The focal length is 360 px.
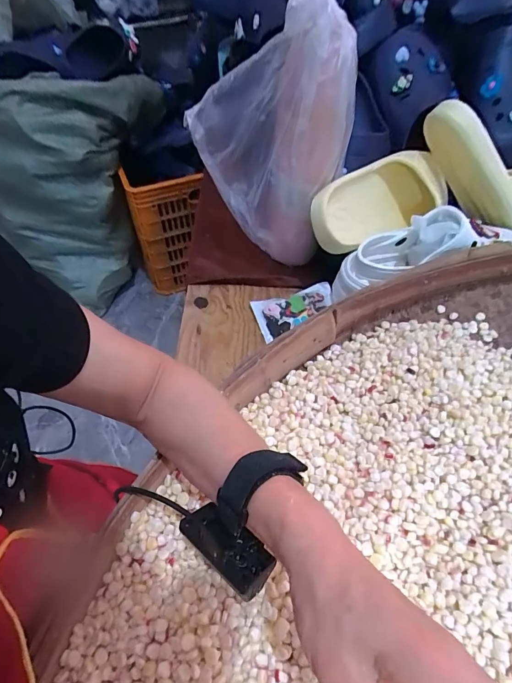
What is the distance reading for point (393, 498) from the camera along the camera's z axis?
0.997ft

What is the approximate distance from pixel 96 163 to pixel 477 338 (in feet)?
3.46

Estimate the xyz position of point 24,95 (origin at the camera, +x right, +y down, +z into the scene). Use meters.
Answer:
(-0.544, -0.543, 0.942)

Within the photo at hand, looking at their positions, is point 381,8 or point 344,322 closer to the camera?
point 344,322

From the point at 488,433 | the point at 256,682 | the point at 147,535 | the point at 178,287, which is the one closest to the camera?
the point at 256,682

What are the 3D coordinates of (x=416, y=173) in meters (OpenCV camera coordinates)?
(0.205, -0.203, 0.536)

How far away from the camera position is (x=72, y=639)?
225 millimetres

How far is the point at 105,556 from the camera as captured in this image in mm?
260

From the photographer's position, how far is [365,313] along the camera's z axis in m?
0.43

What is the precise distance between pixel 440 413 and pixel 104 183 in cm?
109.1

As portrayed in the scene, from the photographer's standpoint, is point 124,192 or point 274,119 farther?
point 124,192

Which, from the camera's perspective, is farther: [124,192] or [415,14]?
[124,192]

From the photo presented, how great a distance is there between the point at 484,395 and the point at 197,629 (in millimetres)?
357

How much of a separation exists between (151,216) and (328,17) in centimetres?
85.8

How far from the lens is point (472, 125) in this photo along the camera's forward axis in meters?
0.47

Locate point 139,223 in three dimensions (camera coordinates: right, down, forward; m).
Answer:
(-0.365, -0.332, 1.180)

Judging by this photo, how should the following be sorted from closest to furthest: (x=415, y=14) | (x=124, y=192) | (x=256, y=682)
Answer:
(x=256, y=682), (x=415, y=14), (x=124, y=192)

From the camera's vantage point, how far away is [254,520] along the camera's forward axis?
0.642 feet

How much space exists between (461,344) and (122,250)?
114.1cm

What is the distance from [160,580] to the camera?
253mm

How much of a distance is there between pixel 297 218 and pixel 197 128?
156 millimetres

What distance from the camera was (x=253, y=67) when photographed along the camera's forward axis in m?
0.43

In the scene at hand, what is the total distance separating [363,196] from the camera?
0.51m
